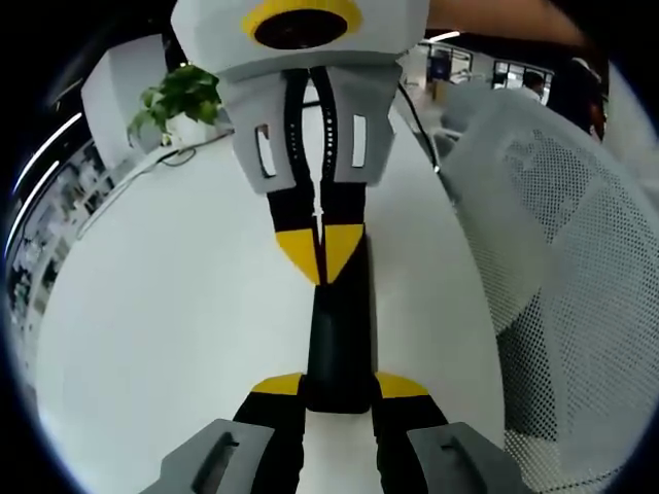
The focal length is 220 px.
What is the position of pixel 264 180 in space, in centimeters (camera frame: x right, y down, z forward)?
(-3.8, -4.1, 9.8)

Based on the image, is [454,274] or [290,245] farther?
[454,274]

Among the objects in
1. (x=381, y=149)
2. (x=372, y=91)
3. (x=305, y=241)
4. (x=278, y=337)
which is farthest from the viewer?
(x=278, y=337)

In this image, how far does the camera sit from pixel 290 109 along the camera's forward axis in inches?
3.23

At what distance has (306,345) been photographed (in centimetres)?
14.2

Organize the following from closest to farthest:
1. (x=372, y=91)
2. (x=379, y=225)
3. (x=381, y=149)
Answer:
(x=372, y=91)
(x=381, y=149)
(x=379, y=225)

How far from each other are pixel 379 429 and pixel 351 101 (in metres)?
0.139

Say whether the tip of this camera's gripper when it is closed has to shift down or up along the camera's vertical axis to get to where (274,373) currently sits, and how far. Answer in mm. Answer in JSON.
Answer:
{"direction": "down", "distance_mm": 24}

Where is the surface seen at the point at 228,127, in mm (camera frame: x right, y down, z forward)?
(-302, -365, 442)

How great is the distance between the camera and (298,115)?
0.088 m

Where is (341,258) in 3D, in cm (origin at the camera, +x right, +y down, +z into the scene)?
(0.0, -0.3, 13.5)

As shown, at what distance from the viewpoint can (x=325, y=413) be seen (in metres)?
0.114

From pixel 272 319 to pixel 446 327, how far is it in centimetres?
12.9

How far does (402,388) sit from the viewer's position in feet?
0.268

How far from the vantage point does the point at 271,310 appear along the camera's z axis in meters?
0.160

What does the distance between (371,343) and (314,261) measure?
0.218 feet

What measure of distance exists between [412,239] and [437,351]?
102 millimetres

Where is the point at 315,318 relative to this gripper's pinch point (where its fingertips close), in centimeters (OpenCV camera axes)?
(-1.5, -1.3, 2.2)

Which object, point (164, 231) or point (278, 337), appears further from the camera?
point (164, 231)

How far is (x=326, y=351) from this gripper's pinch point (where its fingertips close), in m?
0.010

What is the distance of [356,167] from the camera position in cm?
10.3

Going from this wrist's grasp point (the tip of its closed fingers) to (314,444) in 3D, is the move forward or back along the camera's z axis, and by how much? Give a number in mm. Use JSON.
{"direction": "back", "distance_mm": 23}

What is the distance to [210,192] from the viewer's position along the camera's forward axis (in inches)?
10.97

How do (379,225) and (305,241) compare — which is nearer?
(305,241)

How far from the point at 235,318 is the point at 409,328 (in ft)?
0.437

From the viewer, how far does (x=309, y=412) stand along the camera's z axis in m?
0.114

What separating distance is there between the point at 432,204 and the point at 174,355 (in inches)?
11.70
